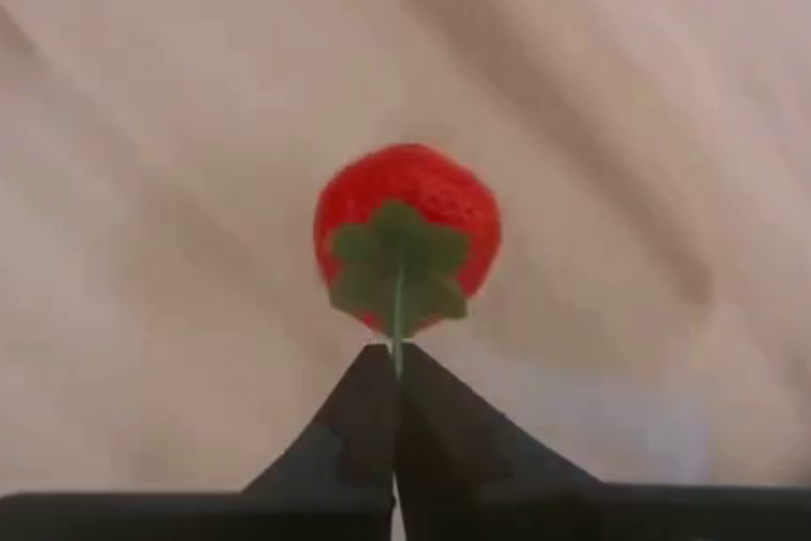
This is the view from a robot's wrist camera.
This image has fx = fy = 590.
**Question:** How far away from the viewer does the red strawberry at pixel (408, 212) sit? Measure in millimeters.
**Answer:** It's about 121 mm away.

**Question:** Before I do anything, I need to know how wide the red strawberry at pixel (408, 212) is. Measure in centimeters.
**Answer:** It measures about 4.0 cm.

